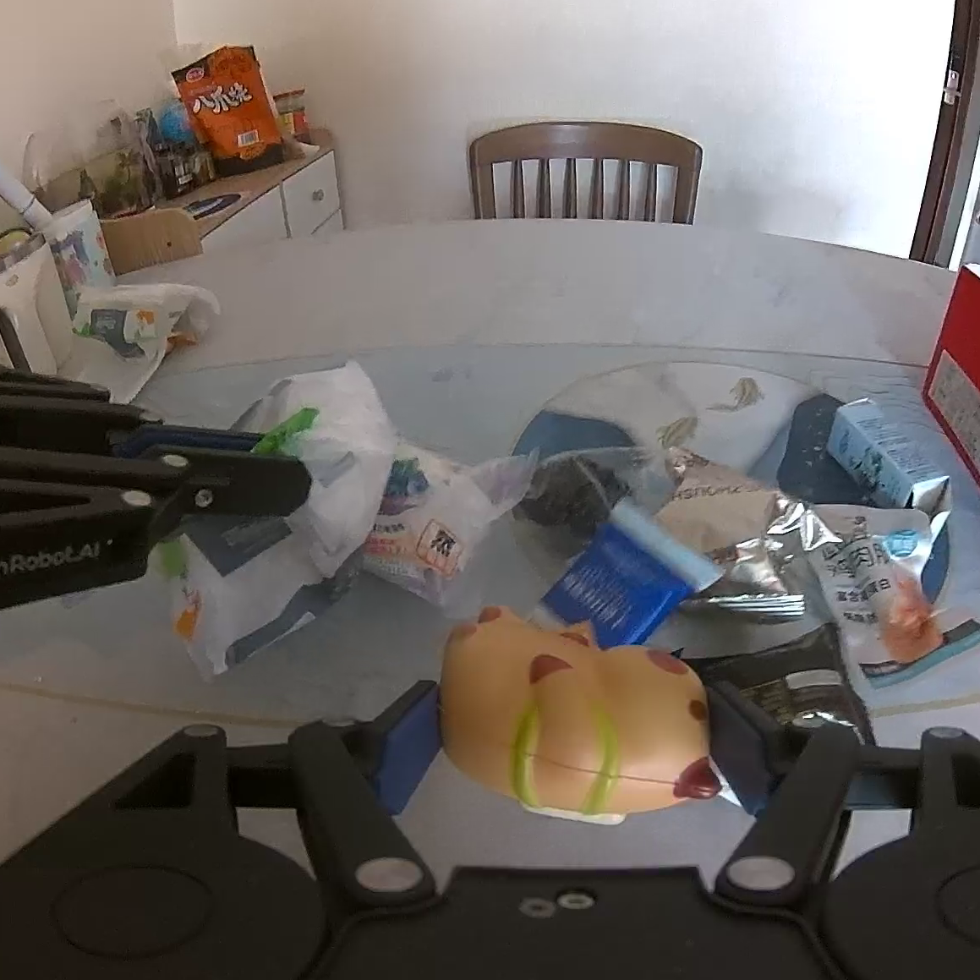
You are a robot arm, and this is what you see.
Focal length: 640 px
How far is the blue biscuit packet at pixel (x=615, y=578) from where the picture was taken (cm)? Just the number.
19.8
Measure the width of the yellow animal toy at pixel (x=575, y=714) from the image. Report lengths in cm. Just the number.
3.8
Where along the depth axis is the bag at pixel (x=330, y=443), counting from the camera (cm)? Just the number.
17.3
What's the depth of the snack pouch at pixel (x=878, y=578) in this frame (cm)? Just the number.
24.1
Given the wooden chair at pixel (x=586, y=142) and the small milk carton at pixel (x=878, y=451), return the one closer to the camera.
small milk carton
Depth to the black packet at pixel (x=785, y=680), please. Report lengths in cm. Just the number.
19.5
